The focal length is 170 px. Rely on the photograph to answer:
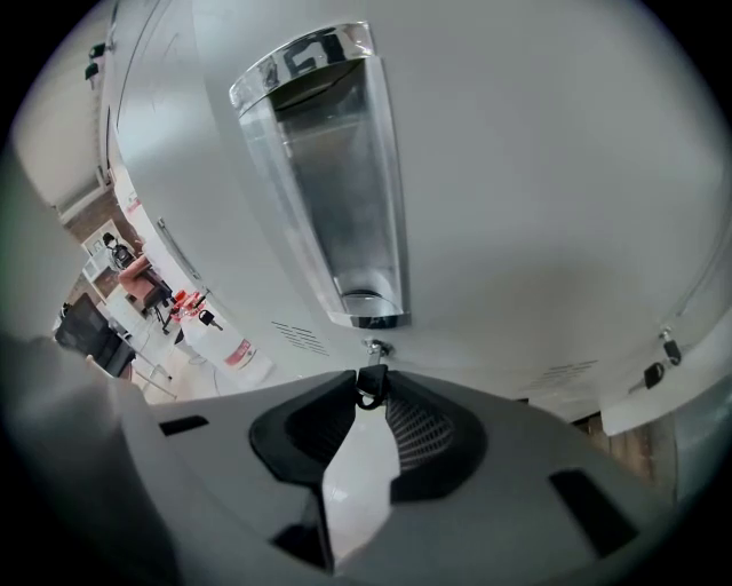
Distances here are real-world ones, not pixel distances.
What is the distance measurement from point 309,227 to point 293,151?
4.0cm

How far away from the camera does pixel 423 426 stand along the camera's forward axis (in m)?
0.070

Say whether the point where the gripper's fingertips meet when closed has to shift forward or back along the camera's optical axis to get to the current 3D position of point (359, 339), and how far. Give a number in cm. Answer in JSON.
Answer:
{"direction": "forward", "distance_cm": 5.3}

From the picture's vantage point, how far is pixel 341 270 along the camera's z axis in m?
0.105

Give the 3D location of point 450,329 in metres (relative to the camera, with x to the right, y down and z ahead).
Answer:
(0.057, 0.028, 0.113)

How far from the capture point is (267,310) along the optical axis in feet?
0.605

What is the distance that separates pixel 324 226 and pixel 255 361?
0.955m

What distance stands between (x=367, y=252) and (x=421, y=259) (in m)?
0.028

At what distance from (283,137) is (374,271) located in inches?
3.26

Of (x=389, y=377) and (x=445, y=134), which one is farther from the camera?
(x=389, y=377)

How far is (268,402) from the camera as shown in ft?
0.201

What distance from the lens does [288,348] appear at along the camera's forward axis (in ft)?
0.829

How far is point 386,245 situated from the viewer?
85 mm

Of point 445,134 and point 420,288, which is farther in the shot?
point 420,288

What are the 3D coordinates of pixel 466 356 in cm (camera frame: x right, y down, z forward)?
(8.2, 5.7, 12.9)

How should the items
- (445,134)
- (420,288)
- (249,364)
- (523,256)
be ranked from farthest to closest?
(249,364), (420,288), (523,256), (445,134)

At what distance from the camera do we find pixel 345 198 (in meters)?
0.074

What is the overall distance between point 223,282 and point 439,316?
23.9 cm

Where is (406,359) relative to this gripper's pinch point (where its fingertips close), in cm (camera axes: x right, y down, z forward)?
(4.3, 1.5, 5.1)

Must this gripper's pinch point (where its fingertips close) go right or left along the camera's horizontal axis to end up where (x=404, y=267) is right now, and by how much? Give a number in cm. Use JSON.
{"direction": "right", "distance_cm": 2.6}

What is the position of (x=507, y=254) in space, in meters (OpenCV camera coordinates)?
(0.064, -0.016, 0.067)

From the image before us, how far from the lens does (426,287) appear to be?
9.6cm

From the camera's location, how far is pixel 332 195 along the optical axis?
0.243 ft

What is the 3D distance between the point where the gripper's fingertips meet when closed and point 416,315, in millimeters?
53

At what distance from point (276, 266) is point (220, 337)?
79.4cm

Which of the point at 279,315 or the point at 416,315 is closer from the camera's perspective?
the point at 416,315

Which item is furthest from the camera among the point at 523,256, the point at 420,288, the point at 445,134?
the point at 420,288
